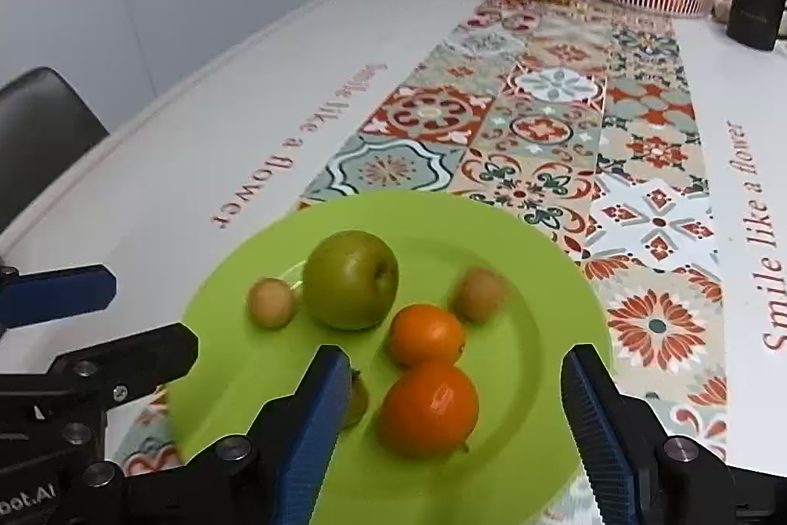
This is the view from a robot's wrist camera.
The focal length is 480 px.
**How far apart are the green apple at pixel <351, 278> and the orange at pixel <429, 412> in real space, point to point in centimetres?**
7.4

**Jaw opening for the green apple at pixel <351, 278> in centimetres?**
4.7

**Compute the norm of the vector from the glossy round lime-green plate at pixel <385, 515> to the black mug at pixel <755, 19>. (in centimetres)**
74.3

**How much distance separates the camera from the green apple at pixel <351, 278> in centimetres?**
21.9

**The orange at pixel <429, 412> or the black mug, which one's closer?**
orange

